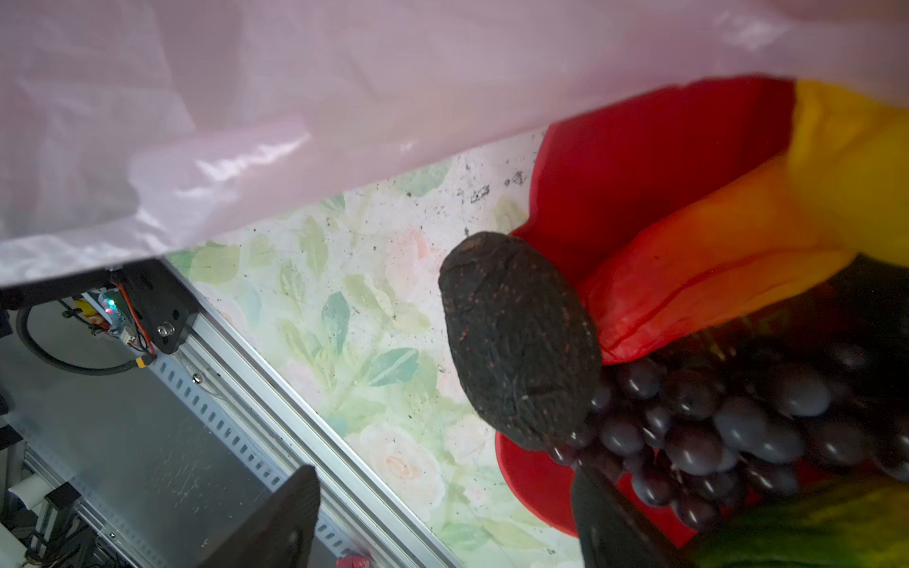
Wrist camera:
Relative to the gripper in the camera image, which side does the red-yellow fruit at (x=737, y=235) occupy, left or right?
right

A person stands opposite the camera, facing it. Is 'reach right from the dark avocado at (x=517, y=340)' the right advice for getting the red-yellow fruit at (x=737, y=235)?
no

